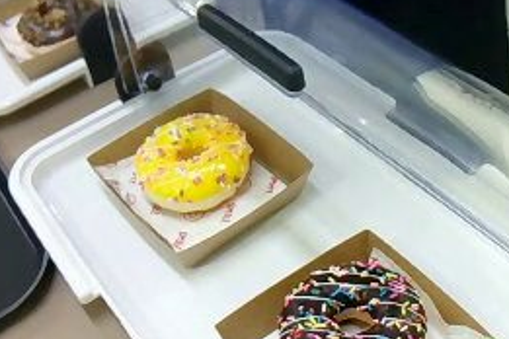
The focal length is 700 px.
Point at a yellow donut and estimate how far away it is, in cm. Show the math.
Position in the image: (194, 158)
Edge pixels: (142, 189), (244, 138)
Span in pixels = sqrt((244 - 142)**2 + (189 - 138)**2) = 114 px
Physical span ~ 9.0 cm
Distance from the camera = focal length * physical span / span in pixels = 700 * 9.0 / 114 = 55.3 cm
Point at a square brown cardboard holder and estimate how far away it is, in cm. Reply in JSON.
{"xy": [275, 154], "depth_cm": 56.6}
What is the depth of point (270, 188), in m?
0.555
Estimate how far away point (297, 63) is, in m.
0.361
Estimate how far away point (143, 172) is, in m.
0.546
